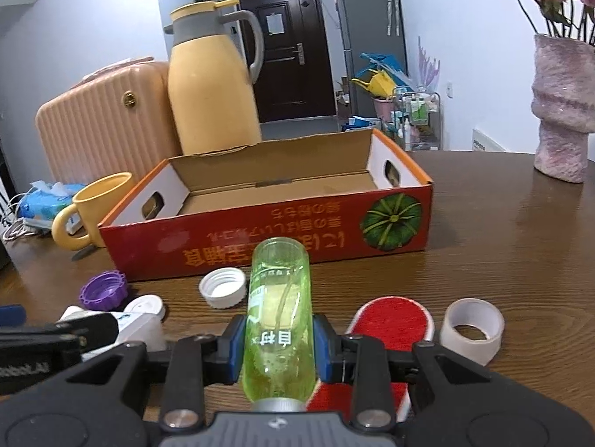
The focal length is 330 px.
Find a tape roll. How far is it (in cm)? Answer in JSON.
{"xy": [477, 313], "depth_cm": 20.3}
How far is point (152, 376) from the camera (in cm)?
8.8
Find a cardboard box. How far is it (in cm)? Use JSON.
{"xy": [345, 203], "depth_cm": 28.0}
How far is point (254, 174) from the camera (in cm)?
50.5
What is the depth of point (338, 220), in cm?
28.9
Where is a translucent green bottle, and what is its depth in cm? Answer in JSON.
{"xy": [279, 357], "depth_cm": 11.7}
